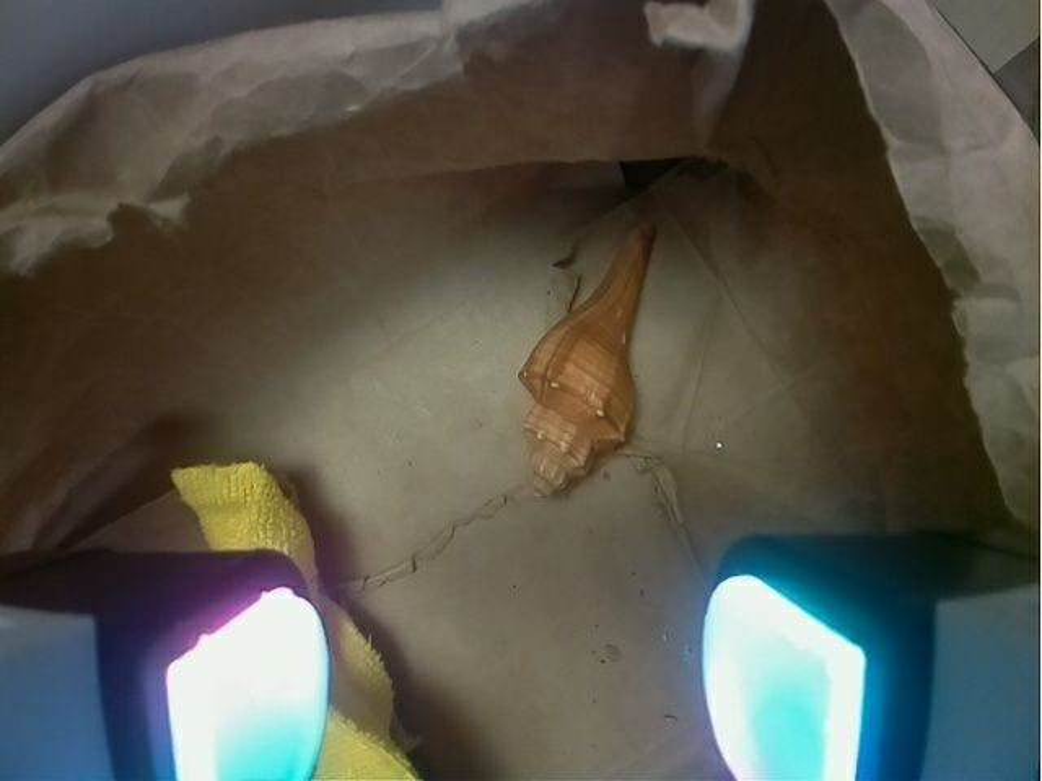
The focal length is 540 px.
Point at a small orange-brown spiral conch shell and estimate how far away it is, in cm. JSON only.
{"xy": [580, 375], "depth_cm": 14.4}
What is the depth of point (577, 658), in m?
0.164
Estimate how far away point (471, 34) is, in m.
0.070
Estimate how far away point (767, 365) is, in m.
0.165
